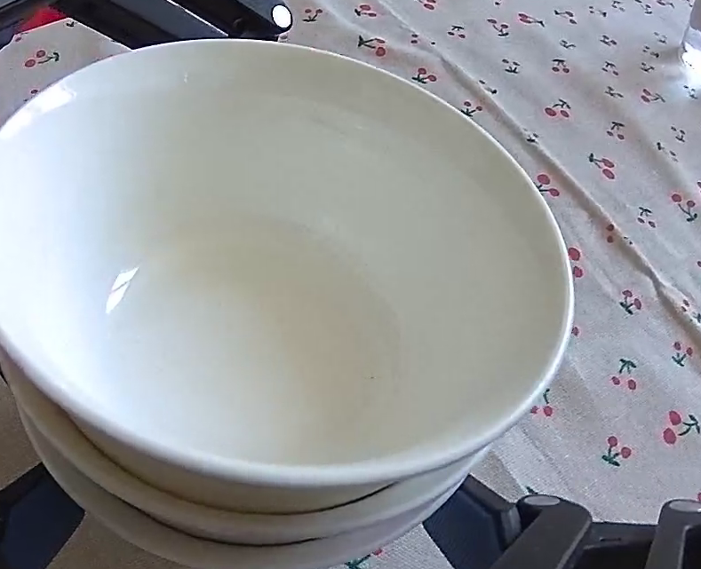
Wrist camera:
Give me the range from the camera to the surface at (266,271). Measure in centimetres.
The depth is 14.2 centimetres.

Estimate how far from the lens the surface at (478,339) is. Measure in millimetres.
I'd say 120 millimetres.

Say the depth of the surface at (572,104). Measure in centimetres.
About 33.1 centimetres from the camera.

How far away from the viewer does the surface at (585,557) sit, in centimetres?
8.8 centimetres.

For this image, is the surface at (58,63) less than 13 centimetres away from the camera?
No

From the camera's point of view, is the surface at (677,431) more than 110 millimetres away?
Yes

